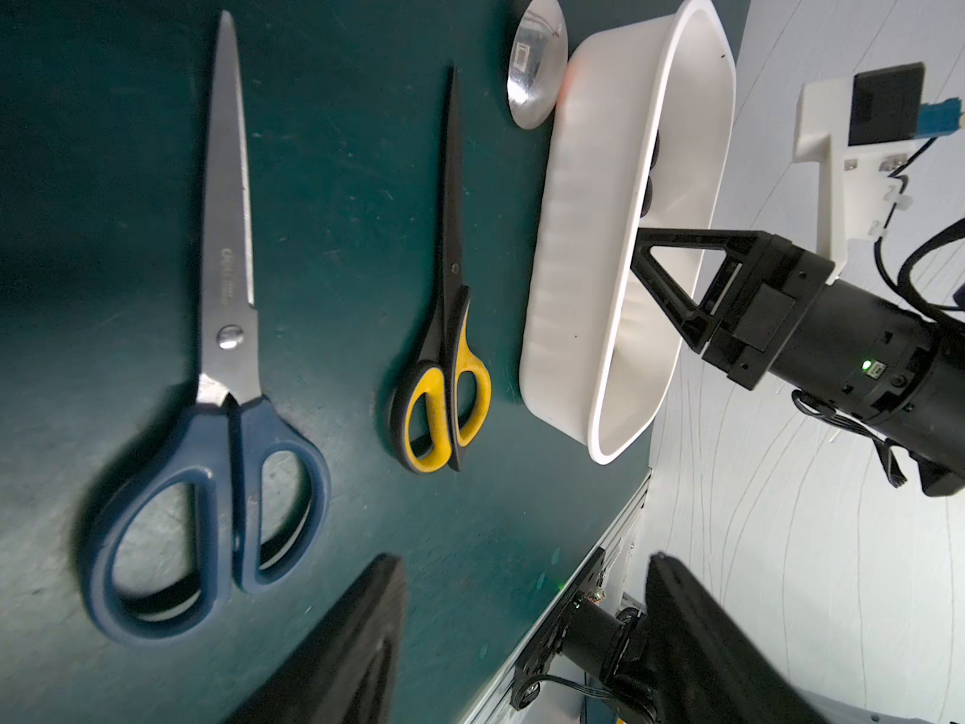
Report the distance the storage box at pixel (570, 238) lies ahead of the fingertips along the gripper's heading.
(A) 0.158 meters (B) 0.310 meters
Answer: A
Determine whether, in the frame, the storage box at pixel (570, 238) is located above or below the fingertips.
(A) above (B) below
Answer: A
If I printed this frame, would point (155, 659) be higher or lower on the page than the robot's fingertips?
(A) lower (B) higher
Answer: A
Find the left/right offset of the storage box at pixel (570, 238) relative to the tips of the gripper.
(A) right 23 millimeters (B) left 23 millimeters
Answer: A
